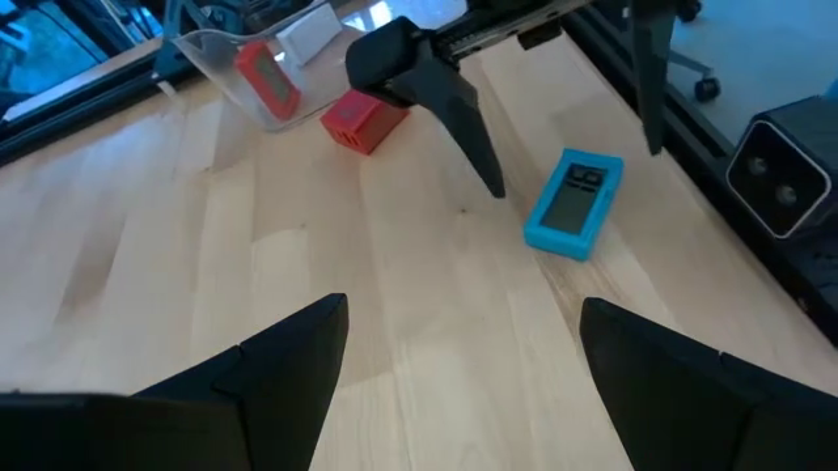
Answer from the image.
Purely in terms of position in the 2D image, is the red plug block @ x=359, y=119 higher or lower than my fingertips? higher
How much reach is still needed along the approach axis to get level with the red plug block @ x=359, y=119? around 0.232 m
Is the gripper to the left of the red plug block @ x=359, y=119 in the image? no
